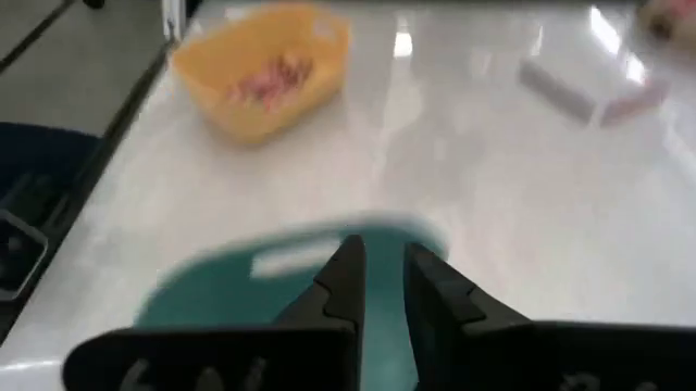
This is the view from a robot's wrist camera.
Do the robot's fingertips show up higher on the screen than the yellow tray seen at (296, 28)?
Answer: No.
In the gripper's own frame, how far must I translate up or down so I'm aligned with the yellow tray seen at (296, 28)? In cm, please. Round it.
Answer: Move the gripper 9 cm up.
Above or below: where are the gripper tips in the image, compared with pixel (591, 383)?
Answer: In the image, the gripper tips are above pixel (591, 383).
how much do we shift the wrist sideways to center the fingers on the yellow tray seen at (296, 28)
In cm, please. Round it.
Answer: About 7 cm left, I think.
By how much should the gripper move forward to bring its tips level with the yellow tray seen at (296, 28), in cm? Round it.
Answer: 32 cm from the fingertips.
